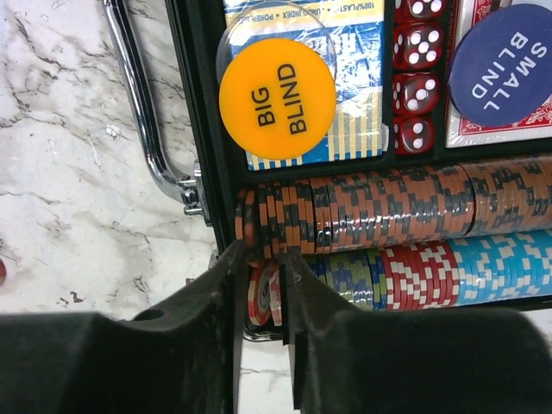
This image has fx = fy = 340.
Q1. Who is nearer to the camera, point (170,74) or point (419,67)?
A1. Point (419,67).

Q2. Depth to point (28,161), please. No need to be exact.
A2. 19 cm.

Q3. What is the distance between the camera and point (58,223)? No need to be exact.
A3. 20 cm.

Q4. Range to point (88,322)? No need to be exact.
A4. 4 cm.

Q5. what's the real distance point (419,67) to point (194,233)
No need to be exact.
A5. 15 cm.

Q6. What's the z-distance of point (341,55) from the camera? No need to be exact.
A6. 14 cm.

Q7. If I'm looking through this camera, how far away is point (194,233)? No need to be exact.
A7. 21 cm.

Q8. For the log: distance between point (58,223) and point (341,55)? No need to be exact.
A8. 19 cm.

